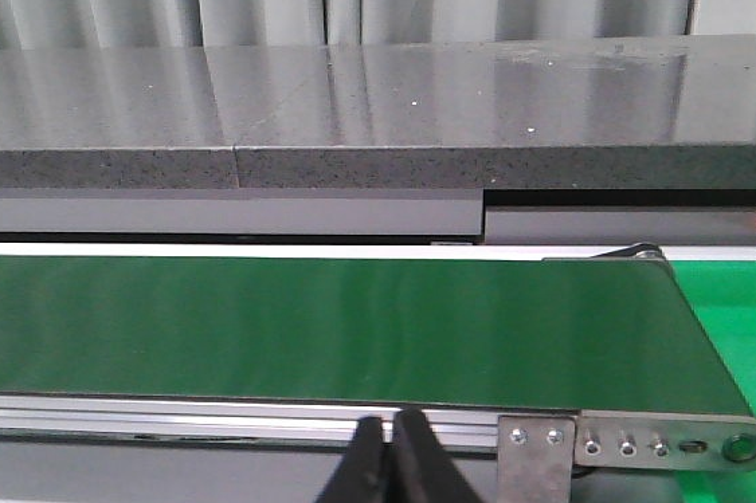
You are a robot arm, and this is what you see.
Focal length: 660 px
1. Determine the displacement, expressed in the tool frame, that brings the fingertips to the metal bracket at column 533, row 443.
0.062 m right, 0.099 m down, 0.153 m forward
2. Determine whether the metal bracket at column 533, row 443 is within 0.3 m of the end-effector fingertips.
yes
